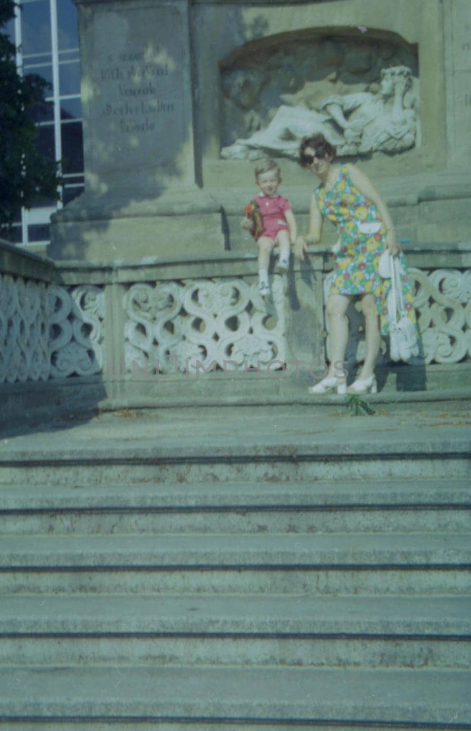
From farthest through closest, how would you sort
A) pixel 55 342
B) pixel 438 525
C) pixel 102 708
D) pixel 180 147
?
pixel 180 147 > pixel 55 342 > pixel 438 525 > pixel 102 708

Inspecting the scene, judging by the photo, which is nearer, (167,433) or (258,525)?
(258,525)

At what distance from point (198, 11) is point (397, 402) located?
5.63 meters

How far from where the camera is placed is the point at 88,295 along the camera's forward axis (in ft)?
26.5

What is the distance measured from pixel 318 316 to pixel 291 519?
10.4 ft

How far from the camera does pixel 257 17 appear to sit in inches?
440

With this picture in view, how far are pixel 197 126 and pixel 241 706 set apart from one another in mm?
8105

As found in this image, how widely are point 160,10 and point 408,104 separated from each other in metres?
2.87

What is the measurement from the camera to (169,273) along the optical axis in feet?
26.1

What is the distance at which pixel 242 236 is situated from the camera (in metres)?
10.7

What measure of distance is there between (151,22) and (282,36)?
150 centimetres

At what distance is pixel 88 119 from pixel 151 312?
12.4 feet

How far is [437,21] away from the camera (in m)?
10.8

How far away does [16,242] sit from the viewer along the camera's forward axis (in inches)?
1053

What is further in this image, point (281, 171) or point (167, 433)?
point (281, 171)

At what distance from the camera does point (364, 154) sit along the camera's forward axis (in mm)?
11164

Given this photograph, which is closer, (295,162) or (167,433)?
(167,433)

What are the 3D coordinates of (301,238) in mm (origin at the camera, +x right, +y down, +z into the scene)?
(498, -960, 7650)

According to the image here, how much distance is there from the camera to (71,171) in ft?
89.5

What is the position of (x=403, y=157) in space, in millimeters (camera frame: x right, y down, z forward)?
(1833, -2271, 11089)

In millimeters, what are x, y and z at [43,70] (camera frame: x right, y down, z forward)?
(-5263, -8115, 27779)

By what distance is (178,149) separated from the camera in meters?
10.8

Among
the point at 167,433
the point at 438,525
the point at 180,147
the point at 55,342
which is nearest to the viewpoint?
the point at 438,525
